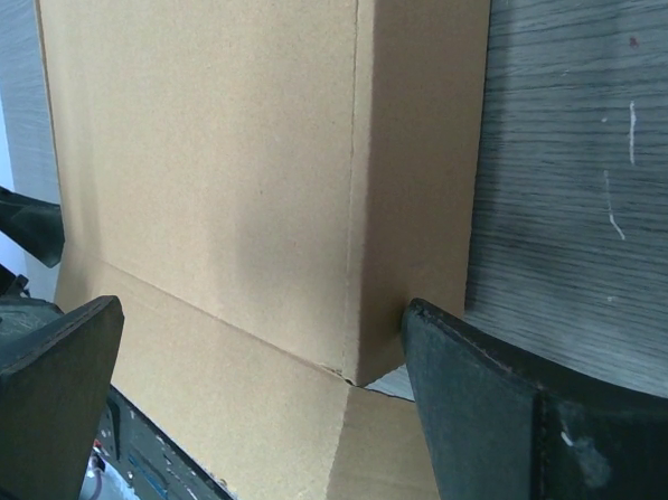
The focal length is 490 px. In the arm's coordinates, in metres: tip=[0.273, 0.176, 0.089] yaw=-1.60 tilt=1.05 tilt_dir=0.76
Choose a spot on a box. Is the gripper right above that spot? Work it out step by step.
Box: at (264, 96)
Where the gripper would land: (279, 300)
Gap right in the picture ≈ -0.006 m
Gap up in the picture ≈ 0.062 m
Picture right, in the arm's axes = (cos(yaw), sin(yaw)) = (cos(-1.60), sin(-1.60)) = (-0.029, -1.000)
Picture up, in the arm's axes = (-sin(yaw), cos(yaw)) = (1.000, -0.029)
Move = gap right × picture right + gap up × picture up = -0.006 × (-0.029, -1.000) + 0.062 × (1.000, -0.029) = (0.062, 0.004) m
Goal = tip + move = (0.273, 0.176) + (0.062, 0.004) = (0.335, 0.180) m
Distance to move = √(0.062² + 0.004²) = 0.062 m
Lined up (within 0.02 m)? 0.062 ≥ 0.02, so no
